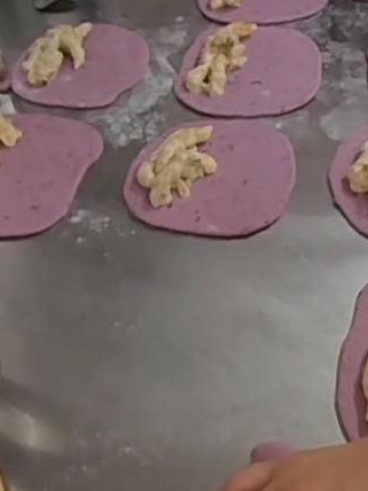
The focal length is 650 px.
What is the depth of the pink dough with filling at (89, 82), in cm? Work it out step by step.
Opposite edges: (13, 91), (147, 44)
Real span ≈ 13.8 cm
Apparent span = √((147 - 13)² + (91 - 44)²) = 142 px
Distance from the camera = focal length · real span / apparent span = 650 · 13.8 / 142 = 63.2 cm
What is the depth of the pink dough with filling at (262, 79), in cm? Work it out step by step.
Opposite edges: (174, 83), (322, 71)
Real span ≈ 14.1 cm
Apparent span = √((322 - 174)² + (83 - 71)²) = 148 px
Distance from the camera = focal length · real span / apparent span = 650 · 14.1 / 148 = 61.9 cm
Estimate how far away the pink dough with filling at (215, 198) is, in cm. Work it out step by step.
Opposite edges: (125, 178), (295, 178)
Real span ≈ 13.8 cm
Apparent span = 295 - 125 = 170 px
Distance from the camera = focal length · real span / apparent span = 650 · 13.8 / 170 = 52.8 cm
